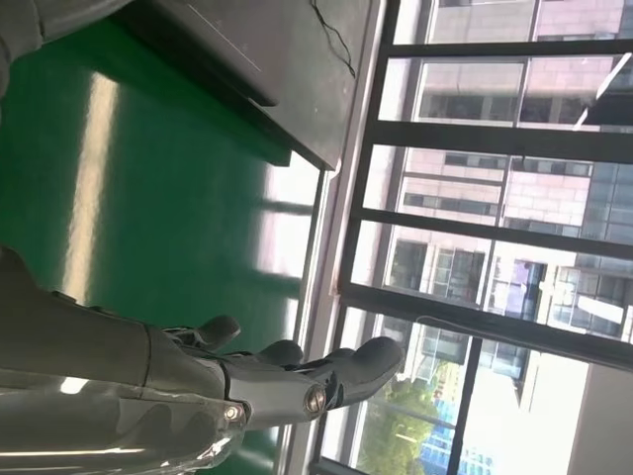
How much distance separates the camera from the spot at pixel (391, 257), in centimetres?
331.8
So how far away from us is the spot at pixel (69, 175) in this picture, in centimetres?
37.1
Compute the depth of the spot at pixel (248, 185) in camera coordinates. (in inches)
25.9
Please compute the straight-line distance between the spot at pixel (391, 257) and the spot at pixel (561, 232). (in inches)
44.8
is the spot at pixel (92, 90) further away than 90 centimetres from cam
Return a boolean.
False
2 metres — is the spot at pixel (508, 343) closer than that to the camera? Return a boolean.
False
